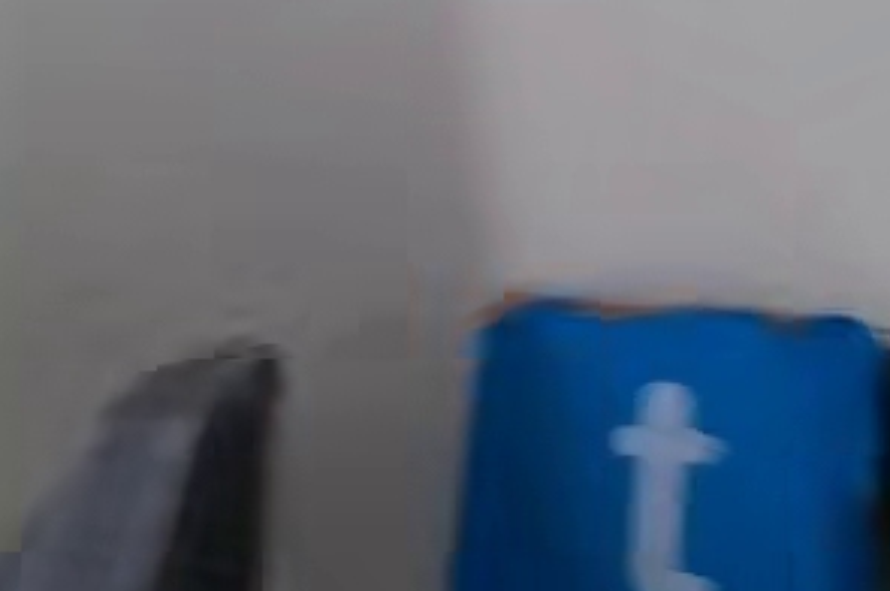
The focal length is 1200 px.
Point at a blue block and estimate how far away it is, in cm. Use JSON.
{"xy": [671, 538], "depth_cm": 8.9}
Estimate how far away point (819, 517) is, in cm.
8.8
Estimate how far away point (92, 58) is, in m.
0.12
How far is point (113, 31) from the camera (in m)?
0.12
